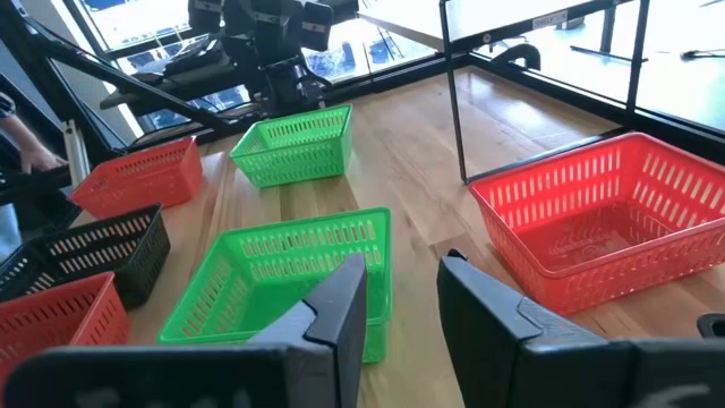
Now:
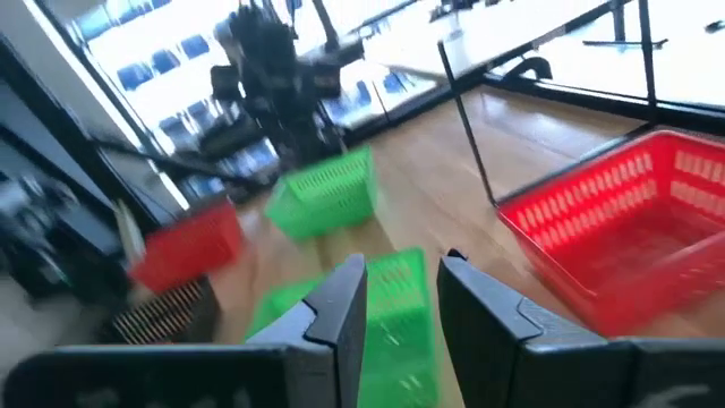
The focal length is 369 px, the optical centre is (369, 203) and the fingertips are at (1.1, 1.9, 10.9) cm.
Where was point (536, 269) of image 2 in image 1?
[494, 244]
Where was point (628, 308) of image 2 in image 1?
[580, 290]
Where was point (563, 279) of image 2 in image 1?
[523, 257]
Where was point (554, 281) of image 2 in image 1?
[510, 257]
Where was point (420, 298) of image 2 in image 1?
[381, 258]
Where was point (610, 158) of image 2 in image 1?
[585, 151]
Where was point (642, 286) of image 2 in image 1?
[595, 271]
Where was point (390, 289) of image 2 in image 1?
[351, 246]
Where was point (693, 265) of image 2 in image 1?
[644, 261]
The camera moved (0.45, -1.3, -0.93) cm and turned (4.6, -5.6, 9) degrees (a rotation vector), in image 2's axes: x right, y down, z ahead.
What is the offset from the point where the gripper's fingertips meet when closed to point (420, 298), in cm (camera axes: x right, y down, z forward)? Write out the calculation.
In image 1: (381, 258)
Lens distortion: small, but the parallax is too slight for a reliable depth
Depth by eye ≈ 31.0 cm
Right of the camera = (x - centre x) · depth / focal length = (420 - 369) · 31.0 / 369 = 4.3 cm
Down from the camera = (y - centre y) · depth / focal length = (298 - 203) · 31.0 / 369 = 8.0 cm
From the fingertips = (right, down, depth) - fingertips = (4.3, 8.0, 31.0) - (1.1, 1.9, 10.9) = (3.2, 6.1, 20.1) cm
Between the fingers? no
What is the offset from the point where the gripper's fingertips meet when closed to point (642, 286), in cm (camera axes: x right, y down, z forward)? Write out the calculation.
In image 1: (595, 271)
Lens distortion: small
Corrected for the turn = (595, 271) rotated by (-4.6, 5.6, -9) degrees = (663, 265)
Disparity in x = 663 - 642 = 21 px
Pixels from centre = 663 - 369 = 294 px
Depth = (focal length · move right - pixels from centre · move ahead) / disparity = (369 · 0.45 - 294 · (-0.93)) / 21 = (166.05 - (-273.42)) / 21 = 439.47 / 21 = 20.9 cm
Right of the camera ≈ 15.7 cm
Down from the camera ≈ 4.7 cm
From the fingertips = (right, down, depth) - fingertips = (15.7, 4.7, 20.9) - (1.1, 1.9, 10.9) = (14.6, 2.8, 10.0) cm
Between the fingers? no
